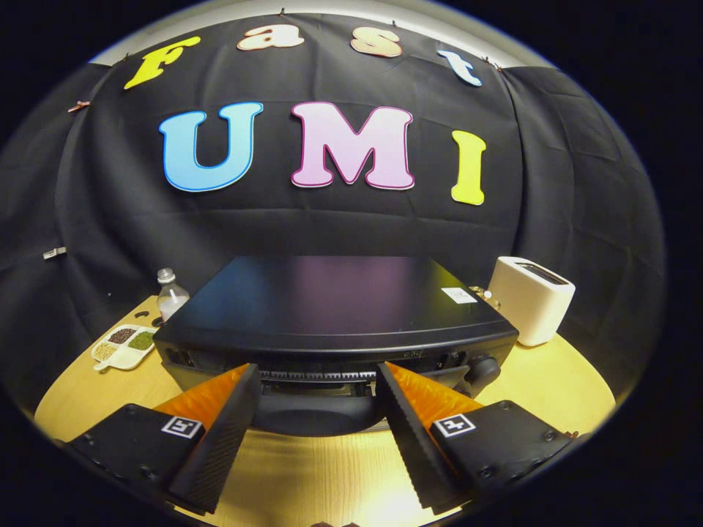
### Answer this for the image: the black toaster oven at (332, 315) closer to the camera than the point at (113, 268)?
Yes.

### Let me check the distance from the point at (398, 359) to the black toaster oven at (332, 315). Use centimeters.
7.5 cm or so.

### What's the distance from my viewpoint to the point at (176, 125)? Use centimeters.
That's 46.1 cm.

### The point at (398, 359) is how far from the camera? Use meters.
Its depth is about 0.171 m.

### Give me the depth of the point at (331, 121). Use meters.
That's 0.594 m.

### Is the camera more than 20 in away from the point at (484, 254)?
Yes.

